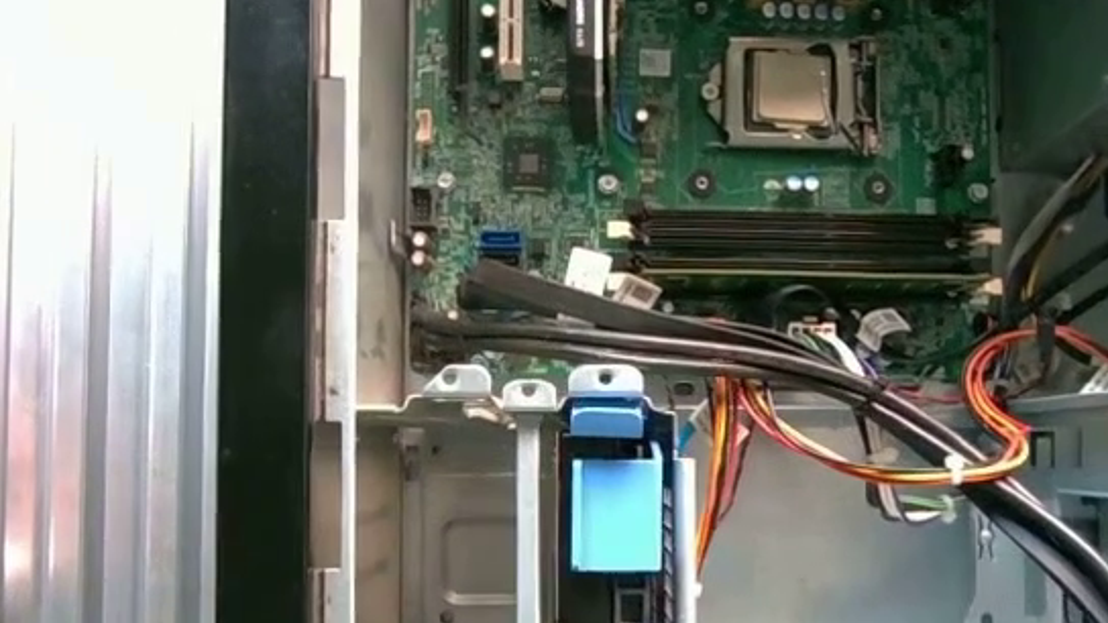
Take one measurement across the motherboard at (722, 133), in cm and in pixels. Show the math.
Actual size ≈ 24.2 cm
Edge pixels: (414, 133), (990, 133)
Apparent size = 990 − 414 = 576 px
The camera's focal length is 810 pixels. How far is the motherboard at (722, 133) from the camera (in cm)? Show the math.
Depth = focal length × actual size ÷ apparent size = 810 × 24.2 ÷ 576 = 34.0 cm
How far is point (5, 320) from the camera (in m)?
0.333
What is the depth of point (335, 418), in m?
0.173
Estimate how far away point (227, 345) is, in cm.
16.6
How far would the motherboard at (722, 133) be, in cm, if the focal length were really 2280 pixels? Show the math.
Depth = focal length × actual size ÷ apparent size = 2280 × 24.2 ÷ 576 = 95.8 cm
